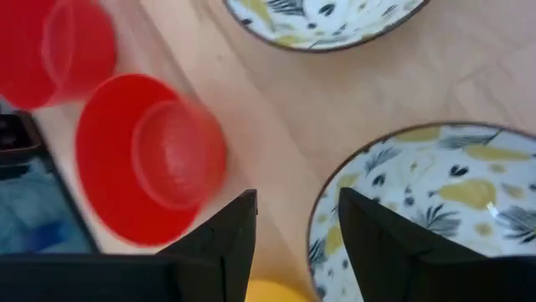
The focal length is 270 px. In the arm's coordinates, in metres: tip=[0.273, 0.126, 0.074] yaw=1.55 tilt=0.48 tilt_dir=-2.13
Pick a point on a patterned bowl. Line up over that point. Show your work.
Patterned bowl: at (447, 172)
Going straight down, the gripper lands at: (333, 167)
Gap right in the image ~ 0.065 m
Gap up in the image ~ 0.000 m
Image right, in the arm's axes = (cos(yaw), sin(yaw)) = (cos(1.55), sin(1.55)) = (0.021, 1.000)
Image up, in the arm's axes = (-sin(yaw), cos(yaw)) = (-1.000, 0.021)
Move = gap right * image right + gap up * image up = 0.065 * (0.021, 1.000) + 0.000 * (-1.000, 0.021) = (0.001, 0.065) m
Target = tip + move = (0.273, 0.126) + (0.001, 0.065) = (0.274, 0.191) m
Length of the move = sqrt(0.001**2 + 0.065**2) = 0.065 m
Already lined up (within 0.02 m)? 0.065 >= 0.02, so no
